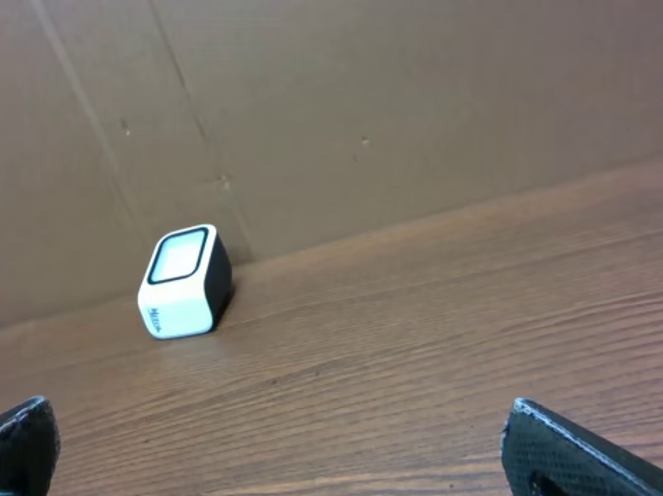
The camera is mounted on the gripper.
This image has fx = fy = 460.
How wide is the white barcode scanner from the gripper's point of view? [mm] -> 113
